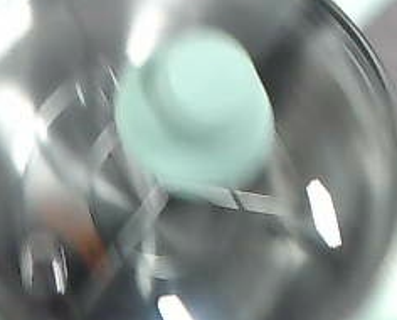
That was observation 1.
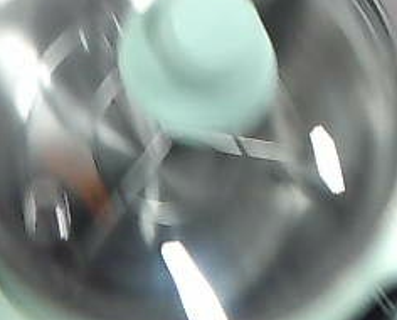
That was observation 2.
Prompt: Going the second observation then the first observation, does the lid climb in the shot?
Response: No.

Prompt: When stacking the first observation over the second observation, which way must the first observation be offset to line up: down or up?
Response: Up.

